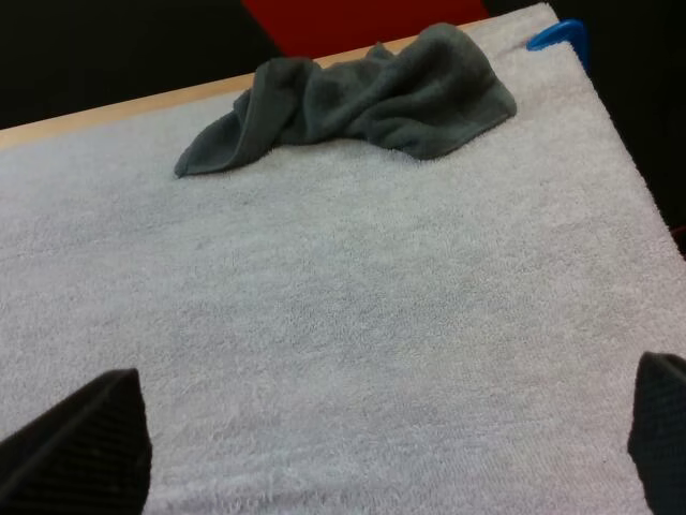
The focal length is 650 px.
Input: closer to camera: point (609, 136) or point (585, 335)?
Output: point (585, 335)
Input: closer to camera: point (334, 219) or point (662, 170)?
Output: point (334, 219)
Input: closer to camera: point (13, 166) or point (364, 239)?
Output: point (364, 239)
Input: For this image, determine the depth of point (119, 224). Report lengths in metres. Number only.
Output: 0.560
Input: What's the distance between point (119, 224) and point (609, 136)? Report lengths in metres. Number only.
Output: 0.402
